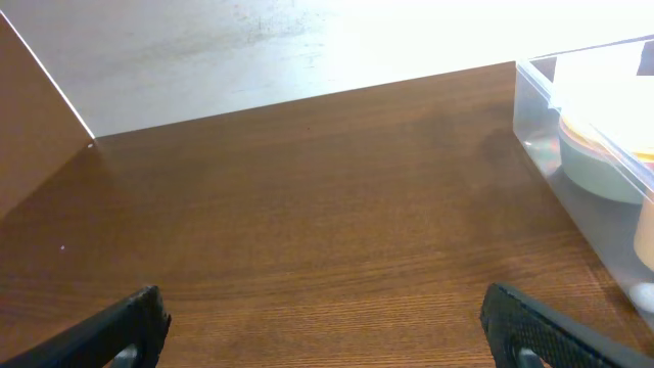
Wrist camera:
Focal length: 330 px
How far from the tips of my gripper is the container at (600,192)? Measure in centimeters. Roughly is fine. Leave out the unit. 24
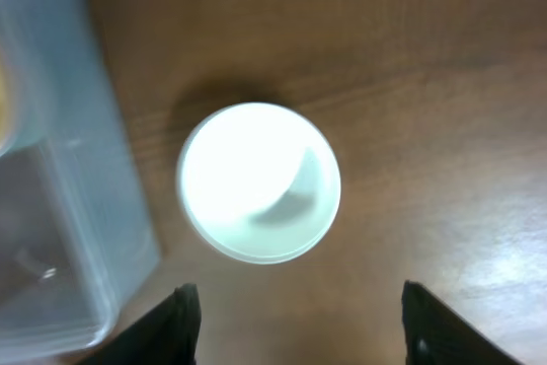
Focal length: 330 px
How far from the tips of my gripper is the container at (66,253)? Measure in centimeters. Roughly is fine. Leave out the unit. 34
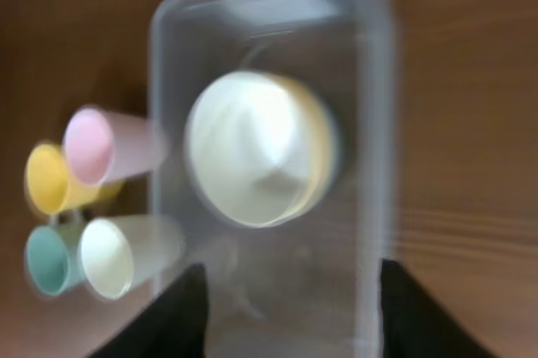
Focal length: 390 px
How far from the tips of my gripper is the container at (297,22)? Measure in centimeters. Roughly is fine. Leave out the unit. 29
